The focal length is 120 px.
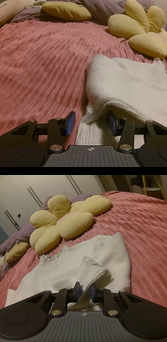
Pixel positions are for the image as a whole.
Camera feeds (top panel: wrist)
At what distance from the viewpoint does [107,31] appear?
1.684 feet

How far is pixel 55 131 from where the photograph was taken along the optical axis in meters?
0.082

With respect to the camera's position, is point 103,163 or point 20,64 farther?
point 20,64

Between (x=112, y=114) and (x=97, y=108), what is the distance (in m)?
0.023

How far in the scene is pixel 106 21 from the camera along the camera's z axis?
0.579m

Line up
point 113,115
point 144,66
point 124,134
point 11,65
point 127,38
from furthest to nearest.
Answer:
point 127,38
point 144,66
point 11,65
point 113,115
point 124,134

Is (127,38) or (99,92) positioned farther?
(127,38)

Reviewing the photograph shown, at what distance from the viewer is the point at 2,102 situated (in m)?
0.167

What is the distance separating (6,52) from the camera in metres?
0.284

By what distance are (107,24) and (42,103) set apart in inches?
22.64

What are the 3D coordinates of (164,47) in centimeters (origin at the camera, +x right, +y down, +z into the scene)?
(29.9, -13.6, 35.3)

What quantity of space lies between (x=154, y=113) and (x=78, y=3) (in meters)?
0.693

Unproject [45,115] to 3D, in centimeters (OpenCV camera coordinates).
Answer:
(-5.8, 4.7, 16.7)

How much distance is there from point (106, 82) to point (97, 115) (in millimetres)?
50

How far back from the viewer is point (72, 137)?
14.3cm

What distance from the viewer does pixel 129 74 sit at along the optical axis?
0.792 ft

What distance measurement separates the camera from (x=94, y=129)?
5.51 inches
